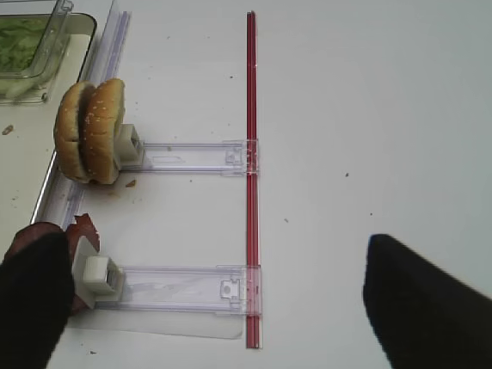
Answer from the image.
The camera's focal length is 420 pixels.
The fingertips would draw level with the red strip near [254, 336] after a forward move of 132 mm.
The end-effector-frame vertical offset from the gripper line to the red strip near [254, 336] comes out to 161 mm down.
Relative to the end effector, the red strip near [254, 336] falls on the right.
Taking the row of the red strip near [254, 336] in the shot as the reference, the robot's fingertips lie above it.
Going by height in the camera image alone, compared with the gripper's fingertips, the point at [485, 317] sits lower.
